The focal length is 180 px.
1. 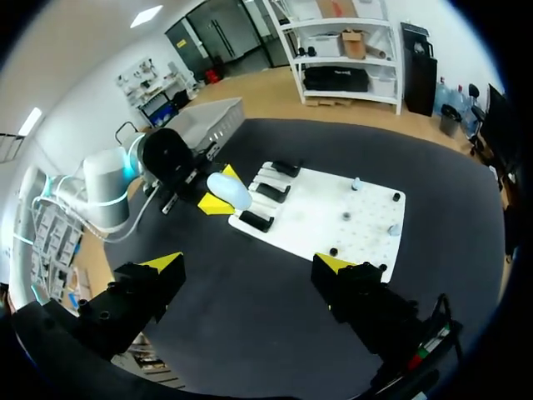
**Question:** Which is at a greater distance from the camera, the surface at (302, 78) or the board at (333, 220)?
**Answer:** the surface at (302, 78)

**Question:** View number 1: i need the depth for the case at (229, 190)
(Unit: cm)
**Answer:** 18.7 centimetres

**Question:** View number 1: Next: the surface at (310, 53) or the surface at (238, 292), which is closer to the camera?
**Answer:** the surface at (238, 292)

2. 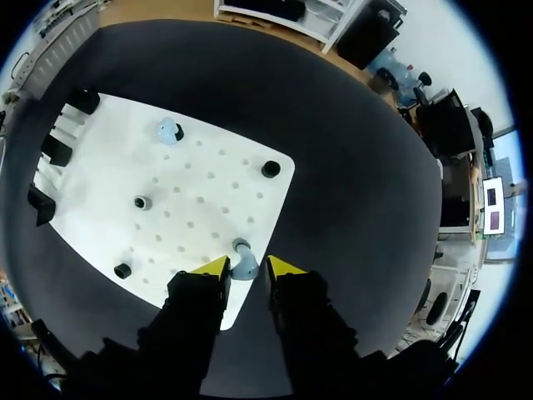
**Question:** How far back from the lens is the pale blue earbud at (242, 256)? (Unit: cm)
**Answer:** 10.4 centimetres

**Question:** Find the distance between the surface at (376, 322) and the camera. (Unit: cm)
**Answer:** 14.9 centimetres

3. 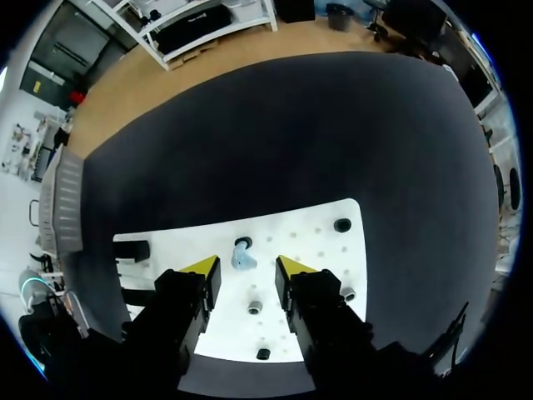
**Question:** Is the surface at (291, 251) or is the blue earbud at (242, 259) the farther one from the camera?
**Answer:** the surface at (291, 251)

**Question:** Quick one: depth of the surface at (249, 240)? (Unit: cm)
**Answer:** 13.8 centimetres

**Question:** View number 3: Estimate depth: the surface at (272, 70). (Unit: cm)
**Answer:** 17.2 centimetres

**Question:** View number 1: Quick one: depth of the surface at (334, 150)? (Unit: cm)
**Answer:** 34.2 centimetres

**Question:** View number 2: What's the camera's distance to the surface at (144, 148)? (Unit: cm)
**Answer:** 12.2 centimetres

